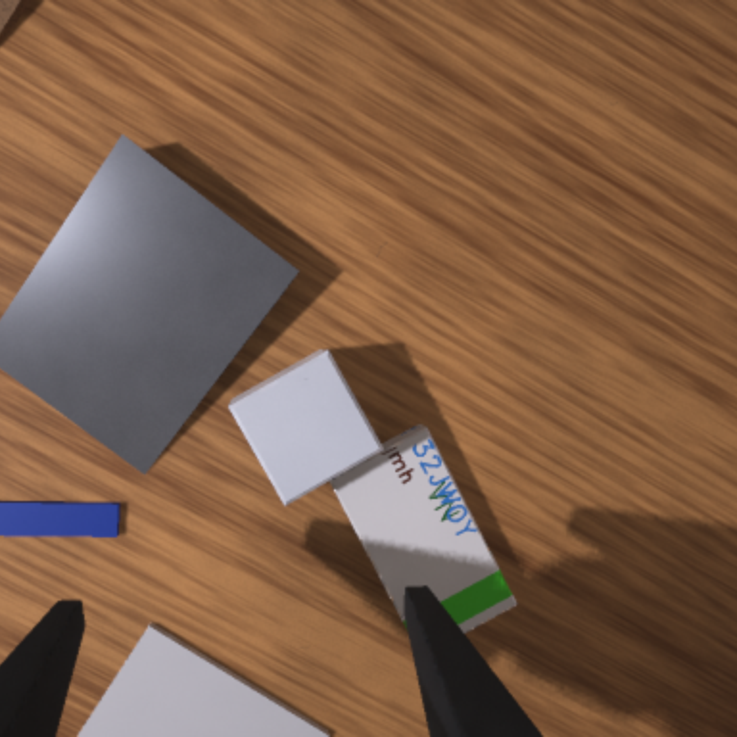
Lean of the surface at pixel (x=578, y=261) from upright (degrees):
90°
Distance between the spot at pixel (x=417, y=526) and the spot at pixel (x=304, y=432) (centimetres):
6 centimetres
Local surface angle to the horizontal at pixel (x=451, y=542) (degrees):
0°
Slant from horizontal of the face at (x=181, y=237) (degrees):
13°
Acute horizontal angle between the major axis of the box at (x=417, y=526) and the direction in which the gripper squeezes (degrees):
64°
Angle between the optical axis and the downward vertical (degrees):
9°
